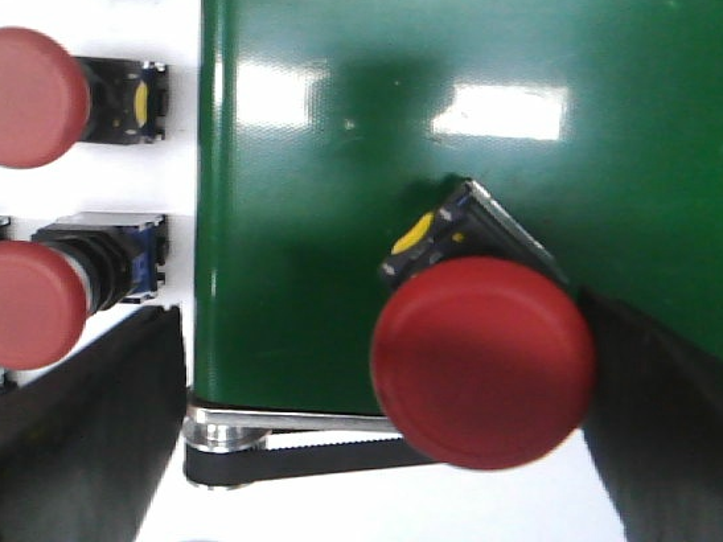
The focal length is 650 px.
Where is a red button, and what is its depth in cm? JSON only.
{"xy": [484, 350], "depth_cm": 10.8}
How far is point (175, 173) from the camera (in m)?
0.252
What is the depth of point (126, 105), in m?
0.211
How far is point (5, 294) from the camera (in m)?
0.183
